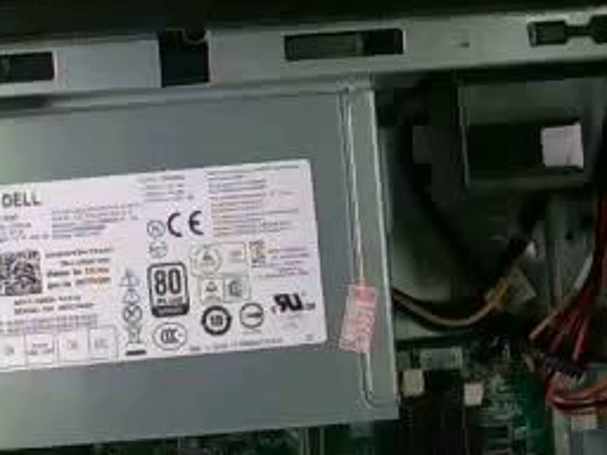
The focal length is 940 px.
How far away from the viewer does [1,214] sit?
0.683 ft

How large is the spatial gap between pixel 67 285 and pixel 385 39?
91 millimetres

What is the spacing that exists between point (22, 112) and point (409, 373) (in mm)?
193

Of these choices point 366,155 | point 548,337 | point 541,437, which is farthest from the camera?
point 541,437

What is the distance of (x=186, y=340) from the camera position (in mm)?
217

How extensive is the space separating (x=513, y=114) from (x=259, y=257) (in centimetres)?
7.0

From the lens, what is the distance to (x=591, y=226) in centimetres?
35.9

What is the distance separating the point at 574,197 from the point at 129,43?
0.686ft

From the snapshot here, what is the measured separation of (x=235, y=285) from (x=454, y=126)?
0.065m

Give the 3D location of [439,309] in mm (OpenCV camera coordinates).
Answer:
(48, 29, 355)

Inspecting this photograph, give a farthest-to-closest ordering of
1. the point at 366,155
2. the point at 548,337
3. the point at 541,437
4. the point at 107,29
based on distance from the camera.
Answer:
1. the point at 541,437
2. the point at 548,337
3. the point at 366,155
4. the point at 107,29

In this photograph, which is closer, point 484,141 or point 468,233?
point 484,141

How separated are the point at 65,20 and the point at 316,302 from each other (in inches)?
3.38

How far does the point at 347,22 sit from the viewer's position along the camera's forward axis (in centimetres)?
21.0

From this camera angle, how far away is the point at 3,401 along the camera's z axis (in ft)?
0.690

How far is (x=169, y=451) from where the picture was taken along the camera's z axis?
354 millimetres

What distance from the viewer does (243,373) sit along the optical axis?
0.719ft

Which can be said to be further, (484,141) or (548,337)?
(548,337)

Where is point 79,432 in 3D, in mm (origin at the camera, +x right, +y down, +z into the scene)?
(-51, 47, 214)

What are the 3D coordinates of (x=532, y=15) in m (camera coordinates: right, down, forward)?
(0.051, -0.048, 0.217)

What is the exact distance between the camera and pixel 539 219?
338mm

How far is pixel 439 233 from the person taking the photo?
0.379 meters
